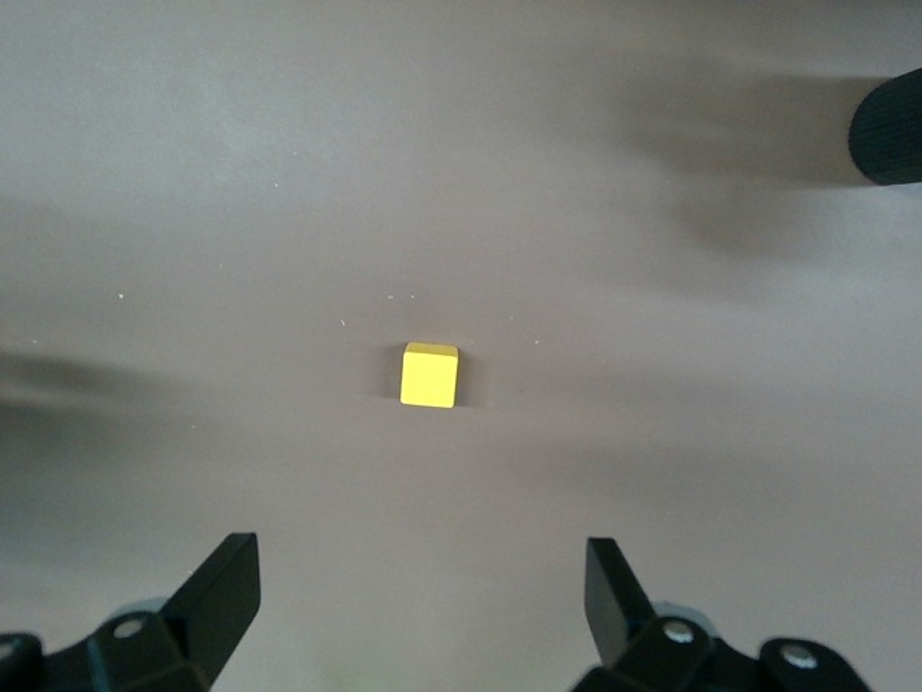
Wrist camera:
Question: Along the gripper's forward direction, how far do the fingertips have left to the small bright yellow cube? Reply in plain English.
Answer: 358 millimetres.

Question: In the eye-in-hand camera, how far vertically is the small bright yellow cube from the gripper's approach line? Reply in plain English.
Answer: Nudge it 4 millimetres up.

